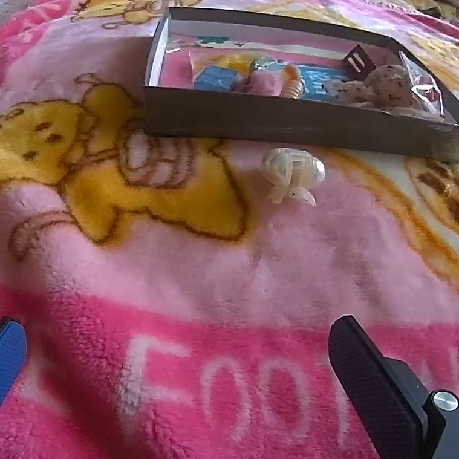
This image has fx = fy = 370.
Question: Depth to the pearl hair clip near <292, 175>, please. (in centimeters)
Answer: Maybe 21.2cm.

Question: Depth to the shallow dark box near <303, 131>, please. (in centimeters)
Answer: Maybe 26.3cm.

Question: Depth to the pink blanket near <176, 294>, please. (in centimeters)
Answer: Maybe 18.9cm.

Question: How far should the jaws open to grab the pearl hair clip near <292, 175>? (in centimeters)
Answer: About 3.7cm across.

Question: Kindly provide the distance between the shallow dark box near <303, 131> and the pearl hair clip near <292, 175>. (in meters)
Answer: Looks like 0.070m.

